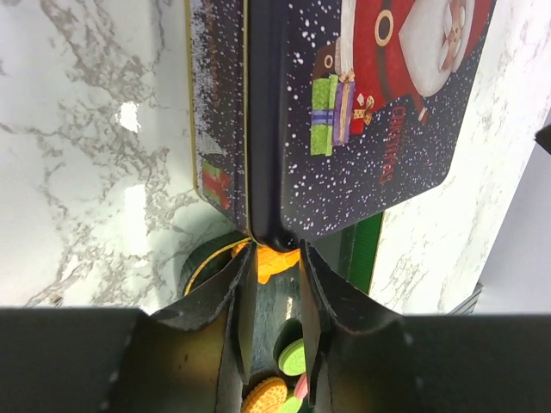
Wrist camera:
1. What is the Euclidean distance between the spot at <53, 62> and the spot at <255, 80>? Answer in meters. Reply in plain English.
They're about 0.079 metres apart.
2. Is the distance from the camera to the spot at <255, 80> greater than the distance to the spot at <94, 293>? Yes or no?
no
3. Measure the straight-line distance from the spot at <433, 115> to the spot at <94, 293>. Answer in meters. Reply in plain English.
Roughly 0.209 metres in a straight line.
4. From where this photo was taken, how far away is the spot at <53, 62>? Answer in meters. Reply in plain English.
Looks like 0.127 metres.
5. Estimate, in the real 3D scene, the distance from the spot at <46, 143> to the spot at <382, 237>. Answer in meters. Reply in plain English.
About 0.301 metres.
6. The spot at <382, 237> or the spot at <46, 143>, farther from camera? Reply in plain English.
I'd go with the spot at <382, 237>.
